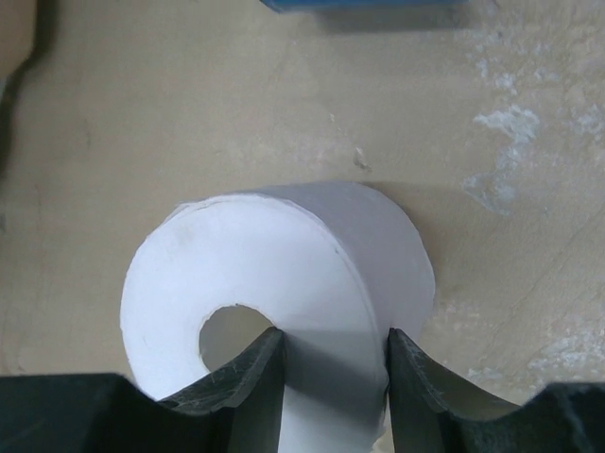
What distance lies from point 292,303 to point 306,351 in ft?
0.053

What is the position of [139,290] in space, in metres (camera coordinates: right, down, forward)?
(-0.061, 0.024, 0.160)

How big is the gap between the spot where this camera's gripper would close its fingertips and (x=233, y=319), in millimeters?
38

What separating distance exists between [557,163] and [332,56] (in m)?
0.145

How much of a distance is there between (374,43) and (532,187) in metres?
0.123

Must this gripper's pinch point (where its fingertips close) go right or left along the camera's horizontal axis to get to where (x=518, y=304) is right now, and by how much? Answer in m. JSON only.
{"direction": "right", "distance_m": 0.113}

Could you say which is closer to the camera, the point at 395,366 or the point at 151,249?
the point at 395,366

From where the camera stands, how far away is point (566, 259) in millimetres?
212

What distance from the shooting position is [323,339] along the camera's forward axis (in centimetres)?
12.9

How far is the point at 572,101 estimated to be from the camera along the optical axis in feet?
0.662

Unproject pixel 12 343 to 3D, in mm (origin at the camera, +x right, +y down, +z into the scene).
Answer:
(-276, 112, 418)

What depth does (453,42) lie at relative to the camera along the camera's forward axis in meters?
0.223

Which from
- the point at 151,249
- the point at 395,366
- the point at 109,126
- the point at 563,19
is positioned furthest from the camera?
the point at 109,126

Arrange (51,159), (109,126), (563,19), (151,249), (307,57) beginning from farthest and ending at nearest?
(51,159) → (109,126) → (307,57) → (563,19) → (151,249)

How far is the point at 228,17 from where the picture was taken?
0.278 m

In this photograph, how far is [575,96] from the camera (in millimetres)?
201

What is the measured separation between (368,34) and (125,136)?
0.198m

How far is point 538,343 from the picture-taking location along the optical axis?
22.4cm

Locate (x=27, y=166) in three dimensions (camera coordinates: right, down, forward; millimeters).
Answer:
(-234, -51, 375)

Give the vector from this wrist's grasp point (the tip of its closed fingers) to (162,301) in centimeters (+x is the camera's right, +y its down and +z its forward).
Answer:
(-6.4, -1.0, 1.1)

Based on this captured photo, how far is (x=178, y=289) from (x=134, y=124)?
21.1cm

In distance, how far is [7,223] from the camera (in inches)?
15.59

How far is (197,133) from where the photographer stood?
11.79 inches

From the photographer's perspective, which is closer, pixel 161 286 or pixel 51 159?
pixel 161 286

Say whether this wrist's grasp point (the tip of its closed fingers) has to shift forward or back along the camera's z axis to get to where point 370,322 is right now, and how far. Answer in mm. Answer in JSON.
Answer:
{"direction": "back", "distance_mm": 22}

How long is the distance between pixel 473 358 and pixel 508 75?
0.166 m

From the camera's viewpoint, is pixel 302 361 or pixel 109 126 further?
pixel 109 126
